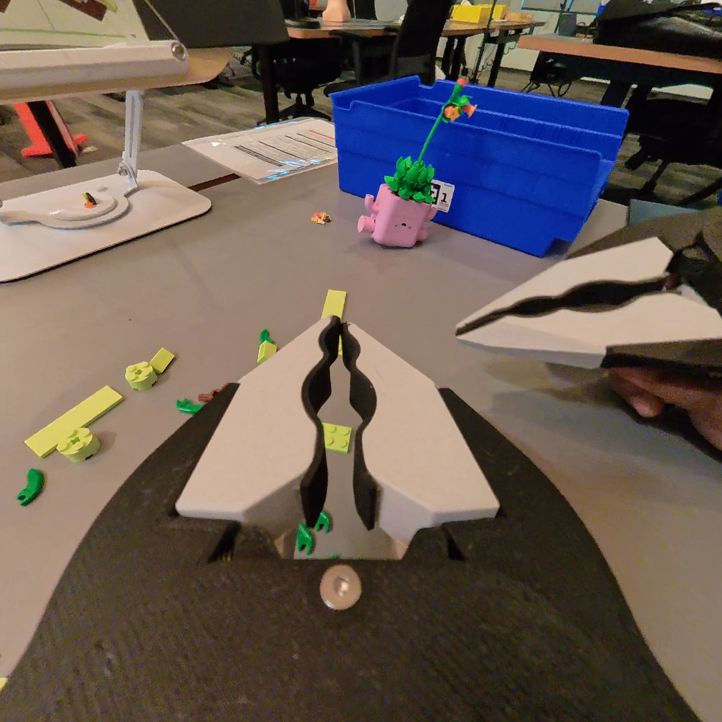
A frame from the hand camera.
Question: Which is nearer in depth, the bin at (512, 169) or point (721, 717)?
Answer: Point (721, 717)

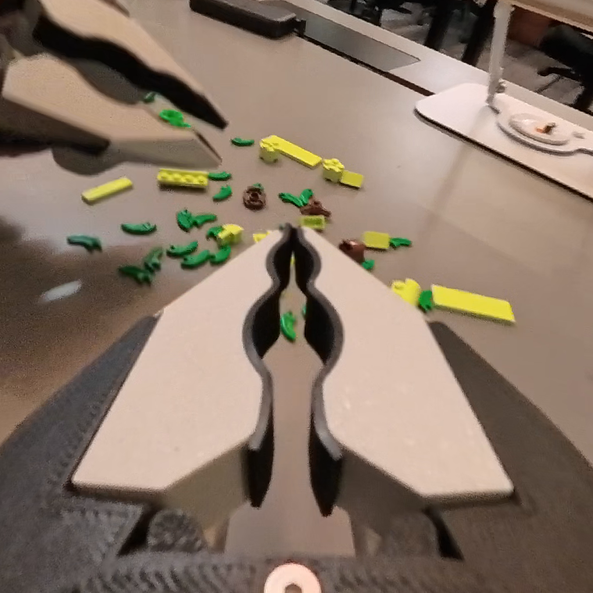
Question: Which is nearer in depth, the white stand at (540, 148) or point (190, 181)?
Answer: Point (190, 181)

